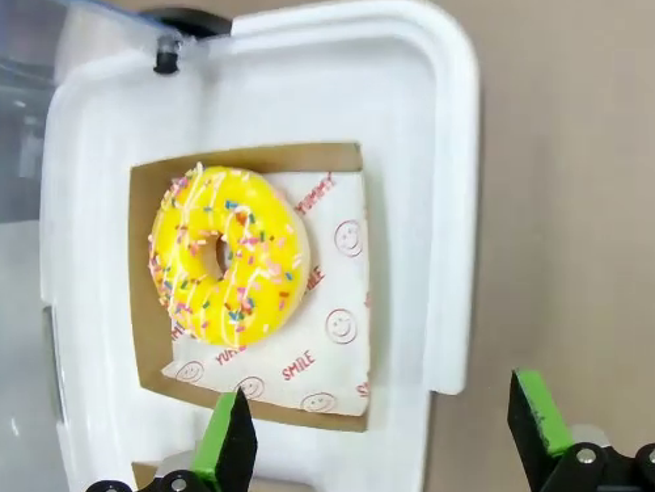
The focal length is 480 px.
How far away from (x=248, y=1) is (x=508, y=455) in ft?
0.963

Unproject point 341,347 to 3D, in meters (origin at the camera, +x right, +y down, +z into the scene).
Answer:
(0.007, 0.051, 0.235)

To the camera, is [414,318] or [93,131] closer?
[414,318]

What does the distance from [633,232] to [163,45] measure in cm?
24.7

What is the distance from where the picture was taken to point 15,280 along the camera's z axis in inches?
11.71

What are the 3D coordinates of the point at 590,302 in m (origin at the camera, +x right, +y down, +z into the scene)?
(0.119, 0.026, 0.192)

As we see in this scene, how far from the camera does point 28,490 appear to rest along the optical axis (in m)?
0.300

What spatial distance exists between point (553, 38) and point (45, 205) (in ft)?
1.148

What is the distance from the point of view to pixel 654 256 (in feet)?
0.586

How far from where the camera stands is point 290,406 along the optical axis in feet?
0.769

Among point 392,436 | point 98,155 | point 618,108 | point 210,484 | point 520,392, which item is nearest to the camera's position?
point 210,484

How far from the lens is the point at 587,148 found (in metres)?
0.190

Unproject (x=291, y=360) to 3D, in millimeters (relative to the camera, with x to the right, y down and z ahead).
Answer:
(-20, 60, 247)

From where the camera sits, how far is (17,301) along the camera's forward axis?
0.300m

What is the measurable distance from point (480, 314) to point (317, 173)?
4.15 inches

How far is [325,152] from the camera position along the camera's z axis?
215mm

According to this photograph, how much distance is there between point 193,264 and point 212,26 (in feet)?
0.403

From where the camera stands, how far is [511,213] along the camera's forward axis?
0.206m

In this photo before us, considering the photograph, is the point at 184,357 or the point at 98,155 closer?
the point at 184,357

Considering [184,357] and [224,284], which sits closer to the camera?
[224,284]

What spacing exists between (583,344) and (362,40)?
0.176 metres

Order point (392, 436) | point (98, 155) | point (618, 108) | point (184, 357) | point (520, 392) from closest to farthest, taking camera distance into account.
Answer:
point (520, 392) < point (618, 108) < point (392, 436) < point (184, 357) < point (98, 155)

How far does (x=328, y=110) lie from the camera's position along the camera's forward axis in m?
0.233
